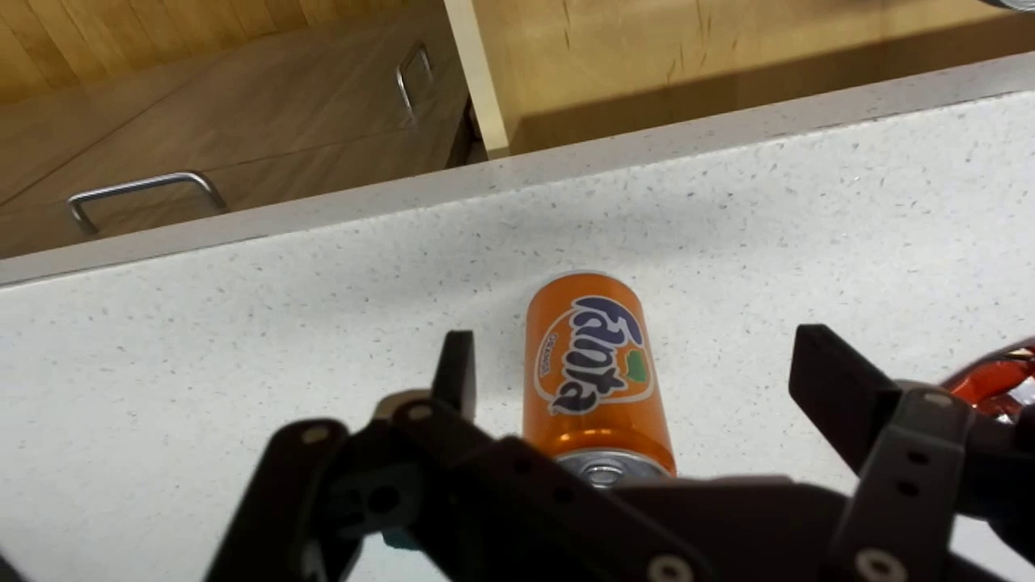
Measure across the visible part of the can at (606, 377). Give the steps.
True size ≈ 5.4 cm
Edges: (524, 395), (654, 368)
Size in the image = √((654 − 524)² + (395 − 368)²) = 133 px
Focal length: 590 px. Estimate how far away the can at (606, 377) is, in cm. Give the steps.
Depth = focal length × true size ÷ size in the image = 590 × 5.4 ÷ 133 = 24.0 cm
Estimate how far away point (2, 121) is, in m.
0.90
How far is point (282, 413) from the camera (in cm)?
34.5
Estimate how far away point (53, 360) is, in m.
0.33
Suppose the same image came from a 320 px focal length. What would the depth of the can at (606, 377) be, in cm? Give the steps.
Depth = focal length × true size ÷ size in the image = 320 × 5.4 ÷ 133 = 13.0 cm
